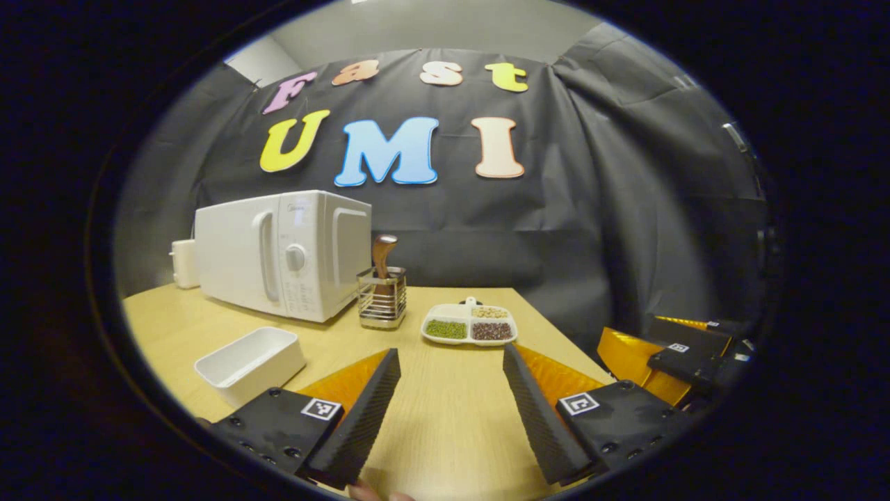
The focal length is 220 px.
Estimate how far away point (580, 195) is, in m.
0.672
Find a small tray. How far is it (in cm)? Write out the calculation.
Position in the image: (443, 312)
Edges: (424, 318), (515, 322)
Apparent size = √((515 − 424)² + (322 − 318)²) = 91 px
Physical size ≈ 17.4 cm
Depth = focal length × physical size ÷ apparent size = 220 × 17.4 ÷ 91 = 42.1 cm
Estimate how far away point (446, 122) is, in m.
0.697
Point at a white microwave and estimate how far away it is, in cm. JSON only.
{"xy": [282, 244], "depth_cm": 31.5}
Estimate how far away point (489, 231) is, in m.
0.699
